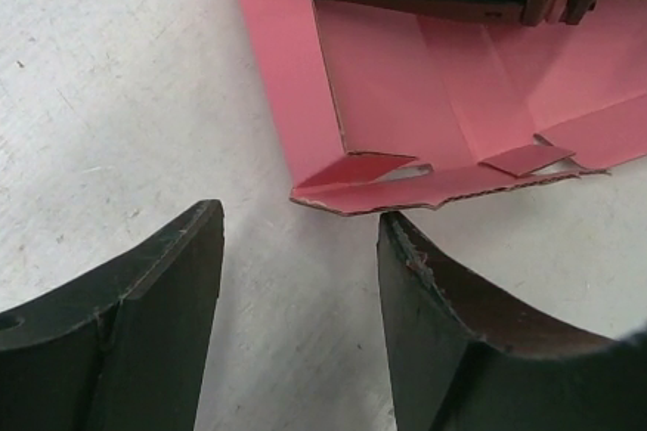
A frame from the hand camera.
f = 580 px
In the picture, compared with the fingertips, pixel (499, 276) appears lower.
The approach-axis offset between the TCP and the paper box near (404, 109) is 2 in.
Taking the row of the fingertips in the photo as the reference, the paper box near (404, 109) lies above it.
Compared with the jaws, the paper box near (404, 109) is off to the right.
